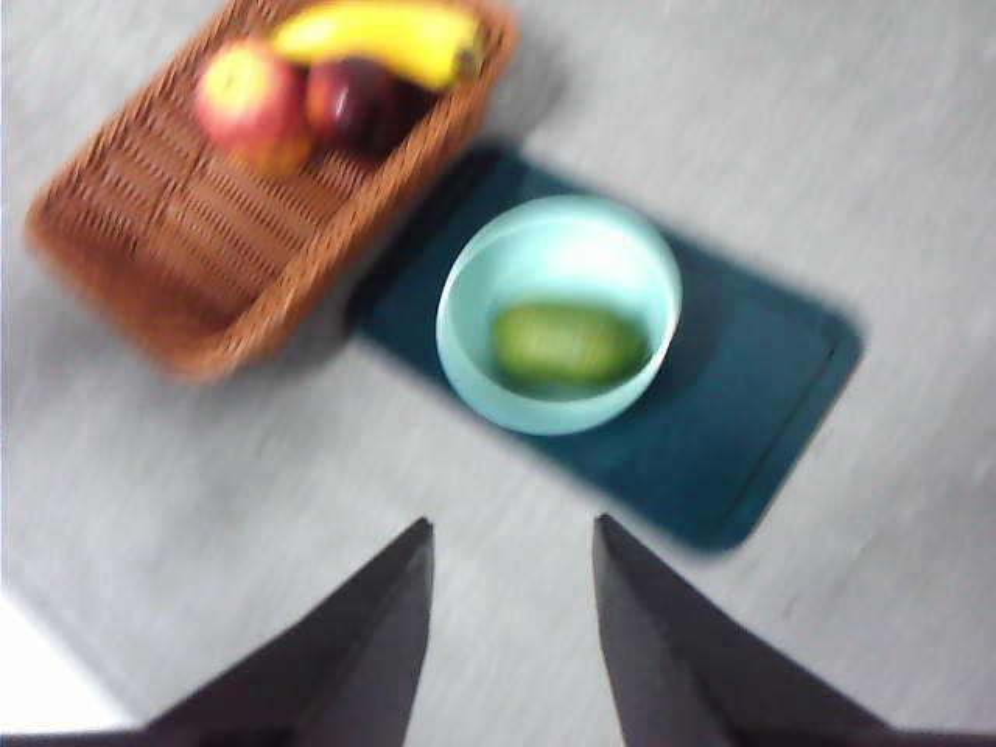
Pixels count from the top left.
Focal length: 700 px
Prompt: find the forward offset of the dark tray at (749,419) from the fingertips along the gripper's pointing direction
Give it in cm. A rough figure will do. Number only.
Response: 23

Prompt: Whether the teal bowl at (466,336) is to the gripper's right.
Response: no

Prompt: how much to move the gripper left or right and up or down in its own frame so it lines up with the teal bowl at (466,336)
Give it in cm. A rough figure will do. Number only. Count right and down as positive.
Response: -2, 5

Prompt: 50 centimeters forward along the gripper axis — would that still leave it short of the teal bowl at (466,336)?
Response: no

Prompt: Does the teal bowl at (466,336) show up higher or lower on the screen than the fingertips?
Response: higher

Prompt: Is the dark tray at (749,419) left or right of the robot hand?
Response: right

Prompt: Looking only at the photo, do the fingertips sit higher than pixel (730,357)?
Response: no

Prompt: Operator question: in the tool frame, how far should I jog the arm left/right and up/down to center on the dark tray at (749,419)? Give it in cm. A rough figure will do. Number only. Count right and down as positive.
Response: 13, 9

